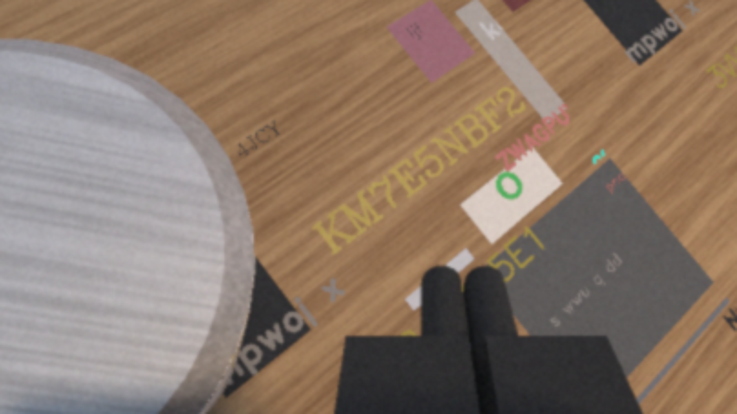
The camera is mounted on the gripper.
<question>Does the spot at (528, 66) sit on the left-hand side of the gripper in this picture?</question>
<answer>no</answer>
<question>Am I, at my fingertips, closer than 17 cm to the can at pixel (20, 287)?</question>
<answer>yes</answer>
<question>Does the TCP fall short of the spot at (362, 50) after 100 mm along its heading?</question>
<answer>yes</answer>
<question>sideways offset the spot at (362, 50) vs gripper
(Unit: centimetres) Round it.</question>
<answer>left by 3 cm</answer>
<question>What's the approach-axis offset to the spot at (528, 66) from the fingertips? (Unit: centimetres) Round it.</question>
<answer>15 cm</answer>
